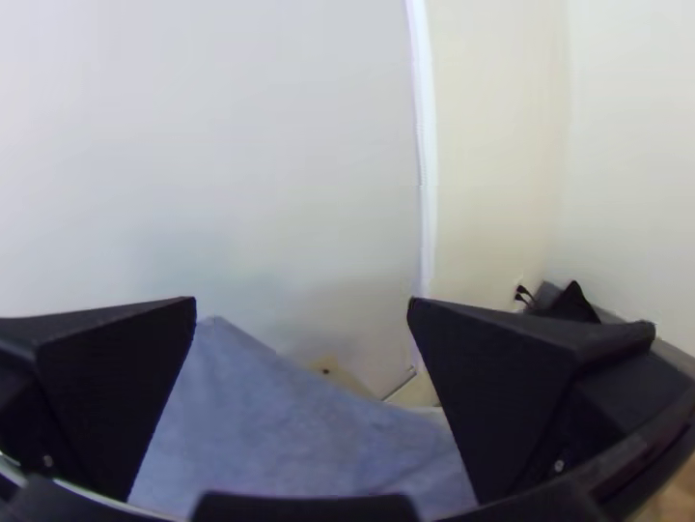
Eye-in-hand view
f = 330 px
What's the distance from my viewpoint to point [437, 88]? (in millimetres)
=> 439
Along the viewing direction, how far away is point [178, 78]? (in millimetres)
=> 244
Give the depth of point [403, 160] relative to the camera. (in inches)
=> 18.8
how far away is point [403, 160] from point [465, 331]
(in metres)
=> 0.436
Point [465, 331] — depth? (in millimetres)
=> 78
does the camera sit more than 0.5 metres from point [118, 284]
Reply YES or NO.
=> NO
